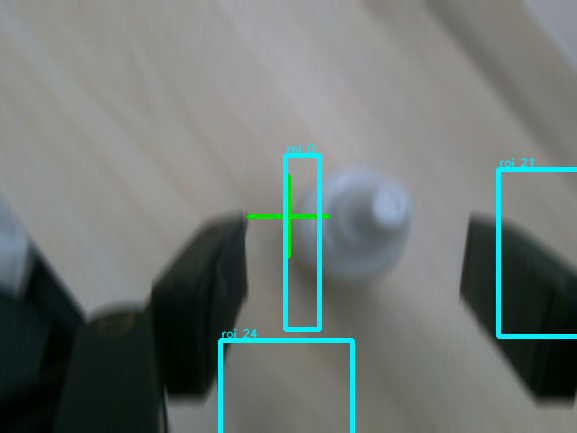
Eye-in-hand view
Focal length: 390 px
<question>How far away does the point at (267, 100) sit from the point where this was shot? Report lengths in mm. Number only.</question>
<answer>155</answer>
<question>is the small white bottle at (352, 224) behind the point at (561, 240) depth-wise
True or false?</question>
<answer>false</answer>
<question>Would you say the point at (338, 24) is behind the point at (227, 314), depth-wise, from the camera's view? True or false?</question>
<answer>true</answer>
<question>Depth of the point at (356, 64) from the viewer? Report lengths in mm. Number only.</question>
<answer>157</answer>
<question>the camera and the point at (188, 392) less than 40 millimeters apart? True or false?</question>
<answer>false</answer>
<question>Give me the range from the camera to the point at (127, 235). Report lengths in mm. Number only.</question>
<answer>148</answer>
